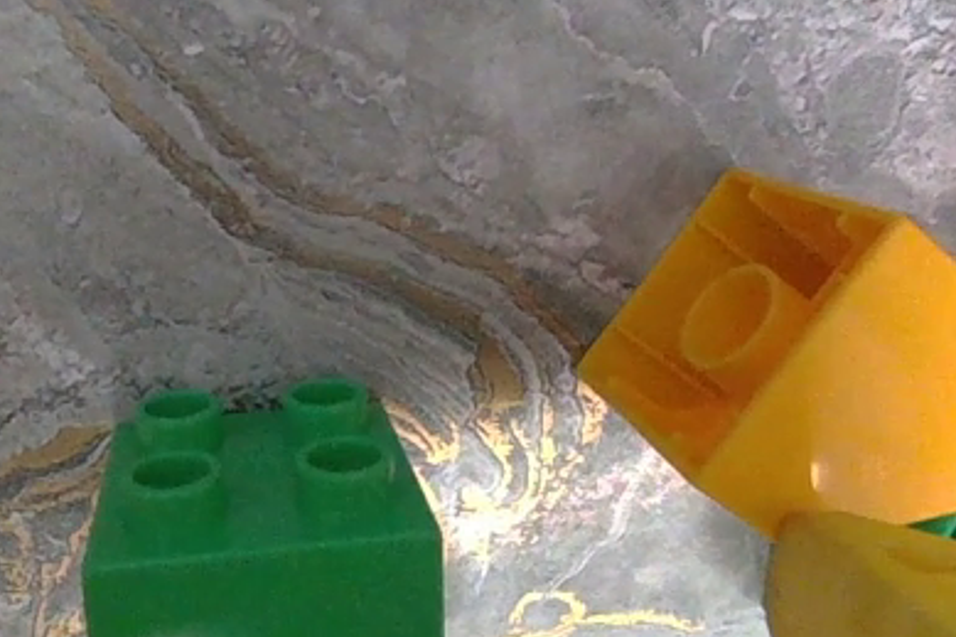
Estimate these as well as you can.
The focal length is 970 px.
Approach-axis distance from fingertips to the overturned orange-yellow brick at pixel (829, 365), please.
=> 6 mm
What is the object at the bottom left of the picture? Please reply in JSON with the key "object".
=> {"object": "green toy building brick"}
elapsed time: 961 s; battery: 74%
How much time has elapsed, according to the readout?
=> 961 seconds
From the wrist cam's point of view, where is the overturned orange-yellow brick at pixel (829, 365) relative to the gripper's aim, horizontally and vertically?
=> 43 mm to the right, 20 mm up
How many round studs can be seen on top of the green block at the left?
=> There are four round studs on top of it.
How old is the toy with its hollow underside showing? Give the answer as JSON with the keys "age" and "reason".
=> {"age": null, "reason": "The photo doesn't show how old it is, so I can't tell."}
